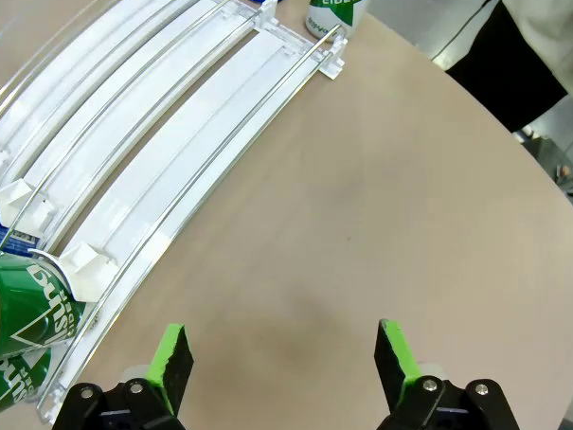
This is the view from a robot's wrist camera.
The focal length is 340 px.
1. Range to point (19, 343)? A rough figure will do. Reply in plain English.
Around 115 mm.
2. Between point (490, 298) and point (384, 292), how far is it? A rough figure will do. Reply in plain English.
Straight line: 115 mm.
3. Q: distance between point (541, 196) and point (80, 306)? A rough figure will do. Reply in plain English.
About 442 mm, straight-line.
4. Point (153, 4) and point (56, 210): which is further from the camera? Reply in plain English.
It's point (153, 4).
